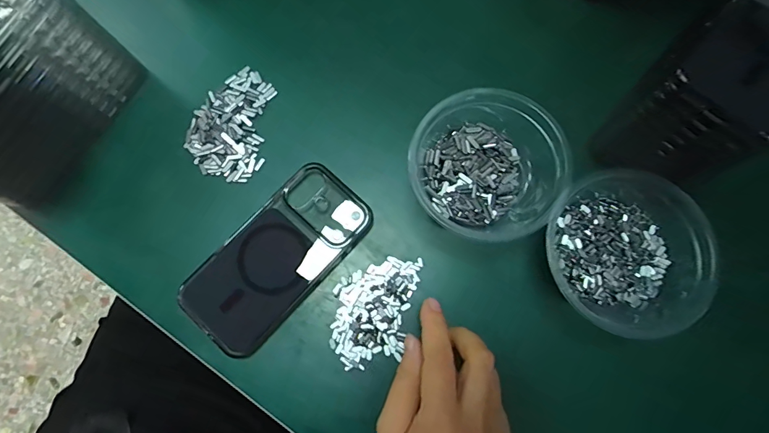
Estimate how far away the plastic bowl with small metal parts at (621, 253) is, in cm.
28.9
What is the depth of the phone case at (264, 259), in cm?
31.7
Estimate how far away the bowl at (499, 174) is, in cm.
30.3
